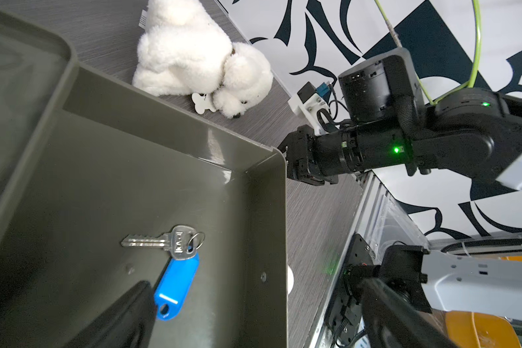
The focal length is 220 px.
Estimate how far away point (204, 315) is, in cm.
17.2
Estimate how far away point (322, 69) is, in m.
0.576
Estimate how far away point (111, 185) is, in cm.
16.1
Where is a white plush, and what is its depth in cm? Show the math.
Pixel: (190, 58)
Edges: (146, 31), (269, 68)
Size in the image = sqrt((269 - 146)**2 + (68 - 31)**2) = 128 px
Real size ~ 20.0 cm
Depth = focal length * real size / size in the image = 220 * 20.0 / 128 = 34.4 cm
